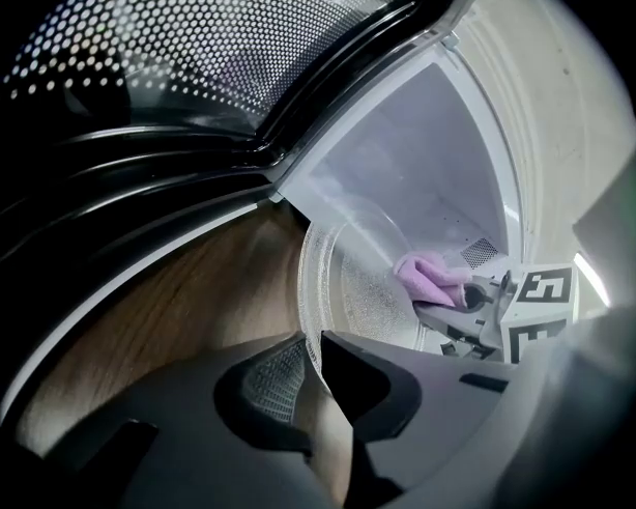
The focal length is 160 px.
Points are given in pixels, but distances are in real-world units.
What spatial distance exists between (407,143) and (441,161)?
87 mm

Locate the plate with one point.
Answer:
(362, 287)

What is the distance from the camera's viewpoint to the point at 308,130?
88 millimetres

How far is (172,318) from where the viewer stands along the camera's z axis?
59 millimetres

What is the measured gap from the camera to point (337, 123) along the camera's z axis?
0.365ft

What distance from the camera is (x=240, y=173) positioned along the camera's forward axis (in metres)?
0.075

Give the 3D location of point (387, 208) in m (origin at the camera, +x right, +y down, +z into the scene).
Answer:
(0.197, -0.128, 0.411)

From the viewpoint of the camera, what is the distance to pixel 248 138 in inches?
2.83

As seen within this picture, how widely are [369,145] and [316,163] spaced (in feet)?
0.927

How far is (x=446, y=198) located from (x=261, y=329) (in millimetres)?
461

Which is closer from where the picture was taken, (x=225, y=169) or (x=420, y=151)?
(x=225, y=169)

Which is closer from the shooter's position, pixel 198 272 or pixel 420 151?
pixel 198 272

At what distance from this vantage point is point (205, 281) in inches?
3.26

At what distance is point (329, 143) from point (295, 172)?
0.143ft

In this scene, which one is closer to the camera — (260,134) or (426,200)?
(260,134)

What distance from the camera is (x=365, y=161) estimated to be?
1.161 feet

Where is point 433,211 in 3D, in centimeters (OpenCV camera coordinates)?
(30.2, -11.1, 35.1)

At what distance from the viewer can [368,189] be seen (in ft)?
1.289
